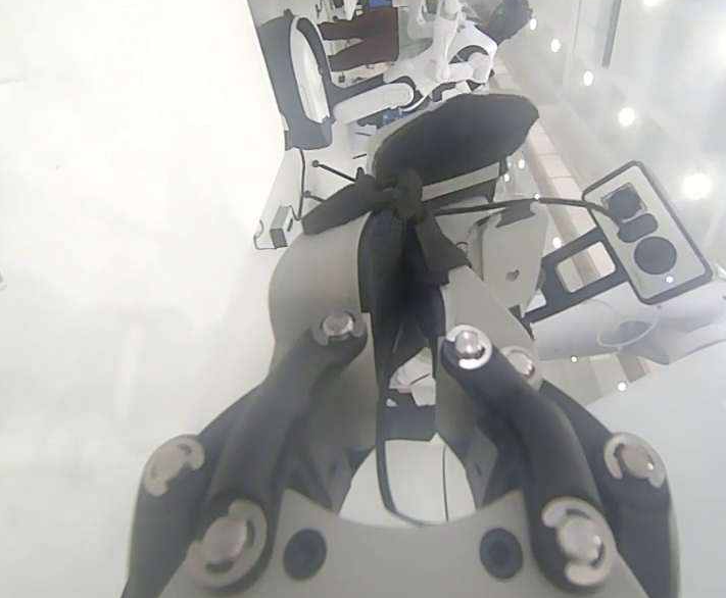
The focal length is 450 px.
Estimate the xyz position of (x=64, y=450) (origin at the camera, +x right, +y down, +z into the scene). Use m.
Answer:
(-0.168, 0.082, 0.303)

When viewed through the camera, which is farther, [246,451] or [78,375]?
[78,375]

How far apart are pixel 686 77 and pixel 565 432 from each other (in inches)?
226.74

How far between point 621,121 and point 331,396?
6404mm

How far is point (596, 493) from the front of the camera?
69mm

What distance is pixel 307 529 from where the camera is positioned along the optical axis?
7.2 cm

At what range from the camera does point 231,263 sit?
0.524 meters

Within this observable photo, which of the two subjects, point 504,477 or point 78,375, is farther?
point 78,375

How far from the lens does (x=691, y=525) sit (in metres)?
0.353

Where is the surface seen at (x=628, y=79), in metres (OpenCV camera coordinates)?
(3.286, -2.720, 4.916)

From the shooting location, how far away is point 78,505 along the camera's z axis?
0.314 metres

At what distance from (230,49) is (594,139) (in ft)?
20.899

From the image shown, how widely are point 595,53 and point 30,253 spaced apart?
22.398 feet

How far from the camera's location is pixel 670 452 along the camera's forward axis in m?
0.385

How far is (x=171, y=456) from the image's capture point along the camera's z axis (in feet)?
0.278

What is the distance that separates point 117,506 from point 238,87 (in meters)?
0.458

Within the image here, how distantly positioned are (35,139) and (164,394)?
0.207 m

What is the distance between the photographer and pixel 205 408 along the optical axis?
456mm

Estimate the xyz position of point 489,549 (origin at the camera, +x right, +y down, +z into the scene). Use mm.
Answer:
(18, 34, 68)

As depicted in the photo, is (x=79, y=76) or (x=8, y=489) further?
(x=79, y=76)

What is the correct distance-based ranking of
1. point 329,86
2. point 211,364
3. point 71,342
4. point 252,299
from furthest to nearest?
point 329,86 > point 252,299 > point 211,364 > point 71,342

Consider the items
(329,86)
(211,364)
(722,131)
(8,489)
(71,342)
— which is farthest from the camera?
(722,131)

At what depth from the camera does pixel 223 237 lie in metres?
0.509
